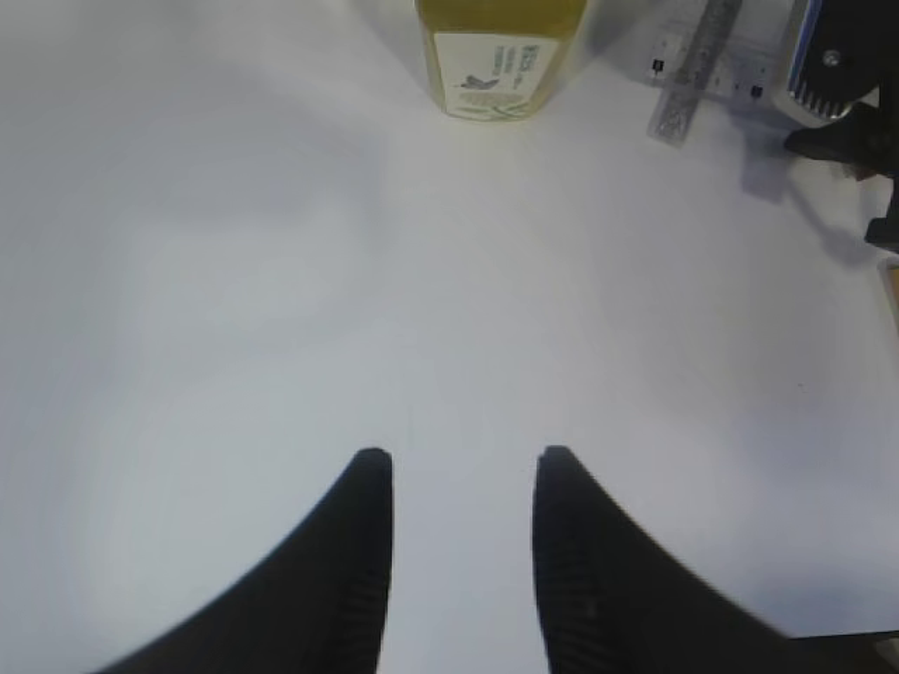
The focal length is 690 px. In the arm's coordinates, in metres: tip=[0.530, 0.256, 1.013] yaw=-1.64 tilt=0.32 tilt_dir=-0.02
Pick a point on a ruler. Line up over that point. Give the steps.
Ruler: pixel (696, 69)
Spot straight below the gripper: (462, 353)
Gap right in the image ≈ 0.116 m
Gap up in the image ≈ 0.146 m
Image right, in the arm's axes = (cos(yaw), sin(yaw)) = (cos(-1.64), sin(-1.64)) = (-0.069, -0.998)
Image up, in the arm's axes = (-sin(yaw), cos(yaw)) = (0.998, -0.069)
Move = gap right * image right + gap up * image up = 0.116 * (-0.069, -0.998) + 0.146 * (0.998, -0.069) = (0.138, -0.126) m
Target = tip + move = (0.530, 0.256) + (0.138, -0.126) = (0.668, 0.130) m
Length of the move = sqrt(0.138^2 + (-0.126)^2) = 0.187 m
Lined up to begin with (within 0.02 m)? 0.187 >= 0.02, so no
